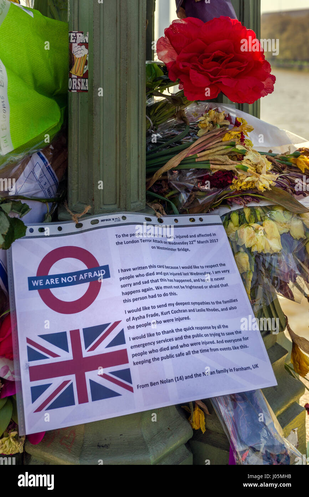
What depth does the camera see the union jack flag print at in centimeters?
Around 77.2 centimetres

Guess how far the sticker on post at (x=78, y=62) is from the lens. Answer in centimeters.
Around 85.3 centimetres

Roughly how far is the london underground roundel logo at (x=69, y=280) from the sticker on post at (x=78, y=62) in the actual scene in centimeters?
Around 27.9 centimetres

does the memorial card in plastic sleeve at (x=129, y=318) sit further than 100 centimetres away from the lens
No

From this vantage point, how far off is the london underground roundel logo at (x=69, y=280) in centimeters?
Around 81.0 centimetres

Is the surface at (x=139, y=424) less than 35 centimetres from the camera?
No

